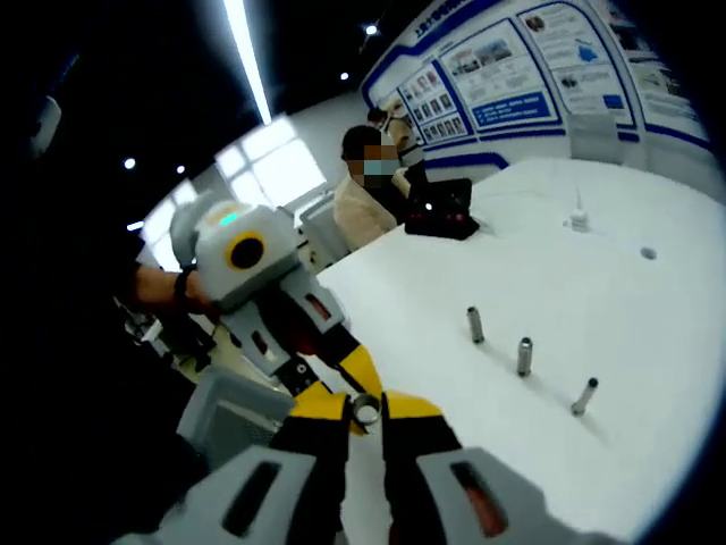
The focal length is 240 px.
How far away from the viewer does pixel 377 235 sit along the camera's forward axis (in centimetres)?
93.7

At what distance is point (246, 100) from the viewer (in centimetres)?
263.1

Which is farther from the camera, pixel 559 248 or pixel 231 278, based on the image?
pixel 559 248

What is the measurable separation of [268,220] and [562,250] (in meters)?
0.45

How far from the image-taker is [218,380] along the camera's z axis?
0.801ft

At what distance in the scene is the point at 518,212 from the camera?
49.2 cm

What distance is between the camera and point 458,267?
1.442ft

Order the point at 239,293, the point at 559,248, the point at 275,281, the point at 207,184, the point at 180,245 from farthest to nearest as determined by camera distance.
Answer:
the point at 207,184 > the point at 559,248 > the point at 275,281 > the point at 239,293 > the point at 180,245

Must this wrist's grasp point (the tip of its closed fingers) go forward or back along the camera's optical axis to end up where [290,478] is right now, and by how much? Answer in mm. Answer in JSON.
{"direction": "back", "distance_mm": 83}

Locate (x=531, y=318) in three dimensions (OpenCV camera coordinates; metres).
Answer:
(0.223, 0.050, 0.264)

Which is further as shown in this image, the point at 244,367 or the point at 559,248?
the point at 244,367

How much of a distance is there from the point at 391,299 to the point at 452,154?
125.02 inches

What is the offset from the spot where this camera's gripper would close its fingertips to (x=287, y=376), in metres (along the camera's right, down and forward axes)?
(-0.055, 0.000, 0.014)

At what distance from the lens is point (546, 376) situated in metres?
0.19

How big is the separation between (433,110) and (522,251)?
3.10 metres

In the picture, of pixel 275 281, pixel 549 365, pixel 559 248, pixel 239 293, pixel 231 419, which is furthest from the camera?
pixel 559 248

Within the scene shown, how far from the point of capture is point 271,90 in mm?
2827

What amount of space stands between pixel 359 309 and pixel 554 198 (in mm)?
588

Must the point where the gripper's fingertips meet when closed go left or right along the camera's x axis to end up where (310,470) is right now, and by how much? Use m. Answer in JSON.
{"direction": "left", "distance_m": 0.019}

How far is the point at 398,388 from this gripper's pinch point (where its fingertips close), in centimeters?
18.0

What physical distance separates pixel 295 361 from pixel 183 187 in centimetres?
494.4

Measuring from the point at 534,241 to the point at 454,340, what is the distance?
27.4cm

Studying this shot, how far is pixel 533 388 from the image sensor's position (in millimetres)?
191

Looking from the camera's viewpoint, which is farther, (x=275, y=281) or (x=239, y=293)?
(x=275, y=281)

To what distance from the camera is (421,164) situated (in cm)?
228.2

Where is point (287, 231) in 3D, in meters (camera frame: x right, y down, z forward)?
(-0.055, -0.035, 0.158)

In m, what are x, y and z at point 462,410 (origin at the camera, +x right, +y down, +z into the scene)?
(0.104, 0.141, 0.218)
